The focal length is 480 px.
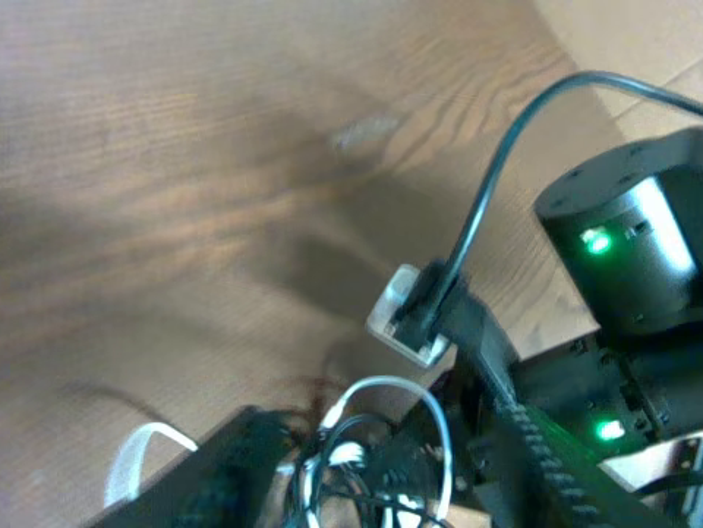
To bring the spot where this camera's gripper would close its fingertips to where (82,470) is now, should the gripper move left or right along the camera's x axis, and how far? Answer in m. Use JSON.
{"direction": "left", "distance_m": 0.125}

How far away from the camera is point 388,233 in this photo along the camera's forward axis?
0.38m

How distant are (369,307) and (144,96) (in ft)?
0.66

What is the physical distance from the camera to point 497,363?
0.716ft

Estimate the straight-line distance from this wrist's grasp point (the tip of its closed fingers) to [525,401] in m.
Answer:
0.14

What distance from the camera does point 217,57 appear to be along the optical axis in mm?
355

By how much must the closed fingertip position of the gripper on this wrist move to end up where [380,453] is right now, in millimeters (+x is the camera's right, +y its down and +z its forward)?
(9, 69, 162)

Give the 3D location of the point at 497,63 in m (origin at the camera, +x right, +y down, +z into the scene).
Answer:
(0.188, -0.257, 0.597)

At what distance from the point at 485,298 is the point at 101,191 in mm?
294

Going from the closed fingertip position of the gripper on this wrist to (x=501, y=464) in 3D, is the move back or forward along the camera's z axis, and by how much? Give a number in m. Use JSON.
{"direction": "back", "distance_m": 0.019}

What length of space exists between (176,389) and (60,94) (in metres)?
0.18

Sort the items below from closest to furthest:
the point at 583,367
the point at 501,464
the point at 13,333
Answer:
the point at 501,464 < the point at 583,367 < the point at 13,333

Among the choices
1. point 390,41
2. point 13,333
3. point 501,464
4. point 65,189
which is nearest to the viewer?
point 501,464

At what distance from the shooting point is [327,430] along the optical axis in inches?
10.92

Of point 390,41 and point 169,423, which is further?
point 390,41

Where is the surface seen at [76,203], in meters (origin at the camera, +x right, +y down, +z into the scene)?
(-0.145, -0.032, 0.263)

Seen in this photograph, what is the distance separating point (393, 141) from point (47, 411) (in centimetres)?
31.8

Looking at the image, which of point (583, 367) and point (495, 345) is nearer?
point (583, 367)

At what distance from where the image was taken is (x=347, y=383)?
0.30 meters

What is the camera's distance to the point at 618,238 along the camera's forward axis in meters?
0.16

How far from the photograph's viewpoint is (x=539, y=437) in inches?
2.91

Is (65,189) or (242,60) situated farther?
(242,60)

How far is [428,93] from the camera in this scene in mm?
485

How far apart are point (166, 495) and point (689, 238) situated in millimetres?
177

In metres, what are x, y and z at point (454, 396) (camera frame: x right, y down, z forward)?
(0.051, 0.065, 0.230)

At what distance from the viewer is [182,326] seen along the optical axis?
26.6cm

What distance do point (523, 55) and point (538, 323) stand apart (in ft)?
1.38
